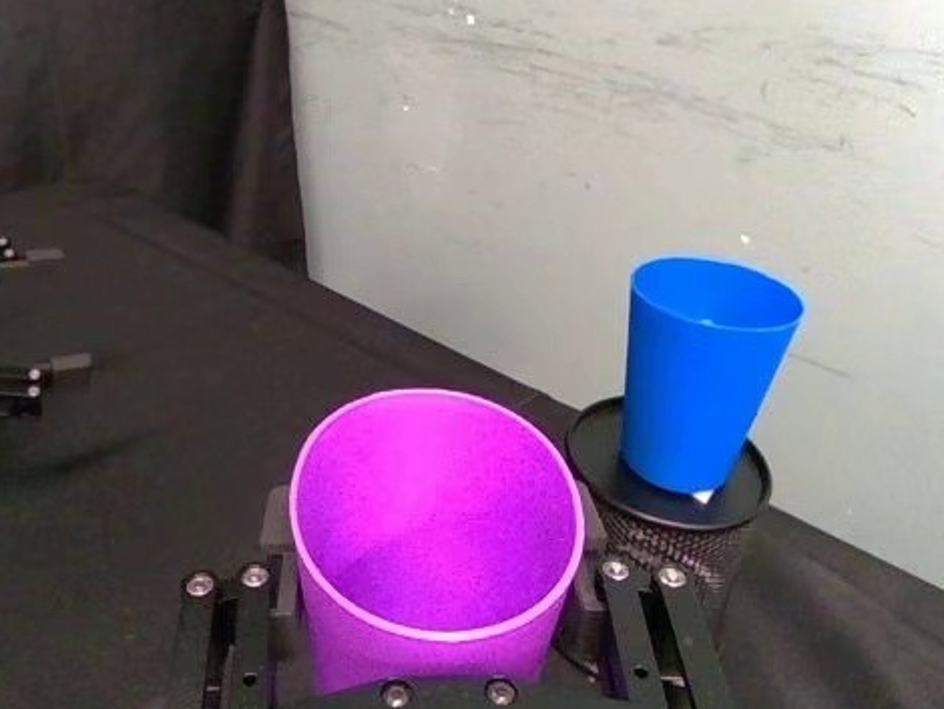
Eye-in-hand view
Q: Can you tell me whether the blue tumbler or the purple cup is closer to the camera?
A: The purple cup.
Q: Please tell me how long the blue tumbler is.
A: 94 mm.
